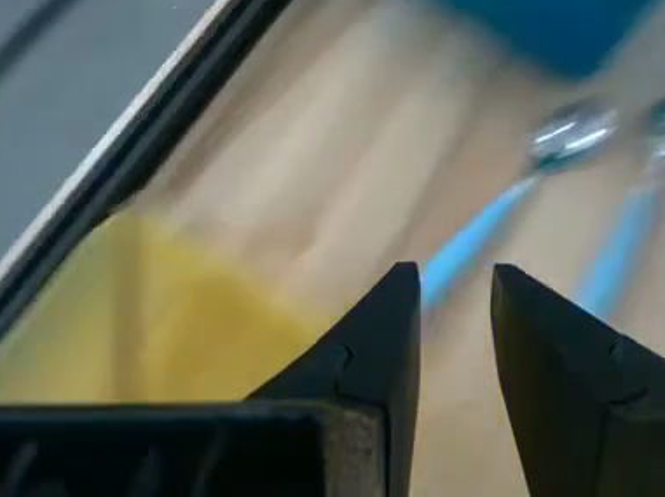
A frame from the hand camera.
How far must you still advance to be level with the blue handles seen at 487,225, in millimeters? 161 mm
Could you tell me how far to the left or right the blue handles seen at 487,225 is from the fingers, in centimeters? Right by 3 cm
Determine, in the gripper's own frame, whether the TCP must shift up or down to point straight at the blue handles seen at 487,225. Down
